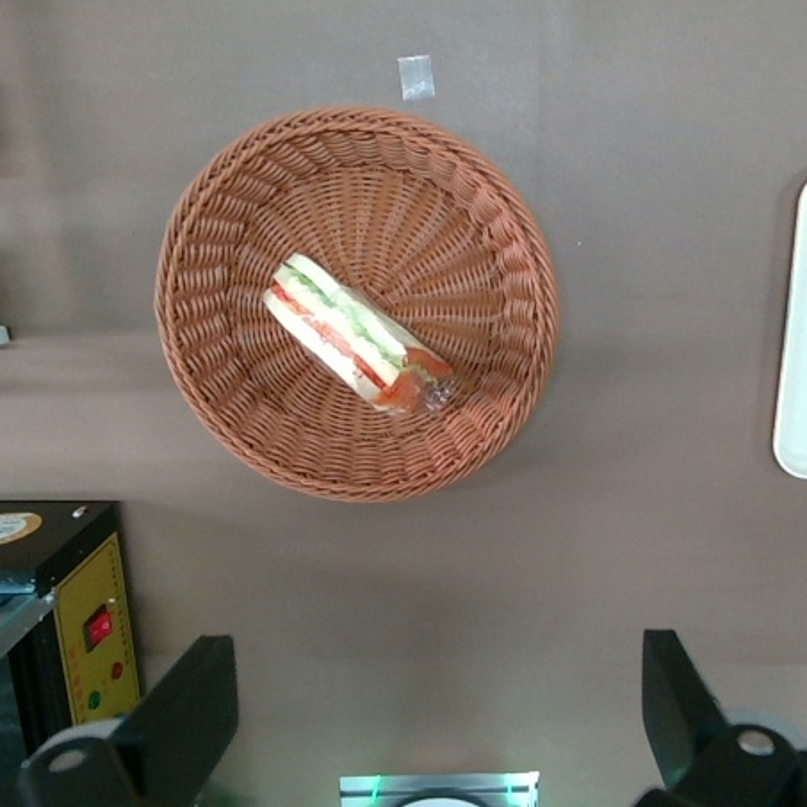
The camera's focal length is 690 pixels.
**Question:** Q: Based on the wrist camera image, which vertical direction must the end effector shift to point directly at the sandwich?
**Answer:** Up.

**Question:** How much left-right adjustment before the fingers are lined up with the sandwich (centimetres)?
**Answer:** 7.1 cm left.

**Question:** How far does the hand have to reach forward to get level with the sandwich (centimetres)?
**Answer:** Roughly 30.9 cm.

